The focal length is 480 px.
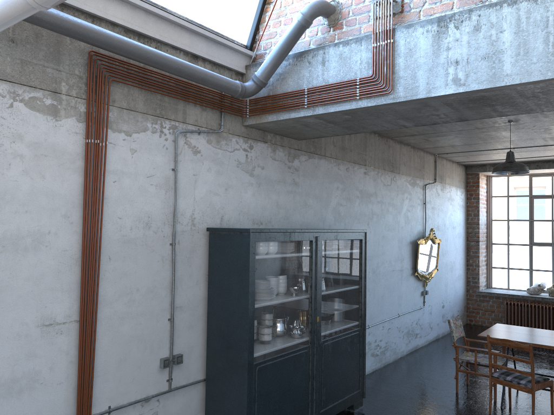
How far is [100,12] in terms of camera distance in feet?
12.7

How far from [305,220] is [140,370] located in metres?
2.87

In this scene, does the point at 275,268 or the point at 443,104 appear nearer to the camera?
the point at 443,104

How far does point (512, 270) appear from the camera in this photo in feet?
39.1

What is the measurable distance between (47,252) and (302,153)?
3.51m

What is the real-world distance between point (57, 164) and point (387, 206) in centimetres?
584

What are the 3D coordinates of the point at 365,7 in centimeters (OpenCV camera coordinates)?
(84, -189, 453)

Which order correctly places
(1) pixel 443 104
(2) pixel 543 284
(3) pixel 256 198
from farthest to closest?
(2) pixel 543 284
(3) pixel 256 198
(1) pixel 443 104

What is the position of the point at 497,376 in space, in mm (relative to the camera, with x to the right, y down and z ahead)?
(2748, 2107, 5980)

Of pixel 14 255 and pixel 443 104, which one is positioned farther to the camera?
pixel 443 104

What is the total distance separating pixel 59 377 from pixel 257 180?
2.84 meters

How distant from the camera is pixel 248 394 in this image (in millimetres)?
4410

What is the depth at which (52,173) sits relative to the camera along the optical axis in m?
3.59

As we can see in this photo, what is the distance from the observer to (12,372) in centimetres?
335

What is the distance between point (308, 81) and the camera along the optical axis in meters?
4.77

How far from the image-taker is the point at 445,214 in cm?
1062

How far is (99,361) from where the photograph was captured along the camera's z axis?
153 inches

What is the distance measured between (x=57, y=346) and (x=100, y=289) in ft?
1.72

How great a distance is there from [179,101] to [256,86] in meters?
0.82

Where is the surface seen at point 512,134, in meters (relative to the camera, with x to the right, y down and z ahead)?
(3.87, -1.20, 7.89)

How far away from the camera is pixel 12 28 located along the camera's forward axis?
11.1 feet

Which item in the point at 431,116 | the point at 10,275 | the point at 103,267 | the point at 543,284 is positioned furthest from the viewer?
the point at 543,284

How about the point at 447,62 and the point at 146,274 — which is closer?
the point at 447,62
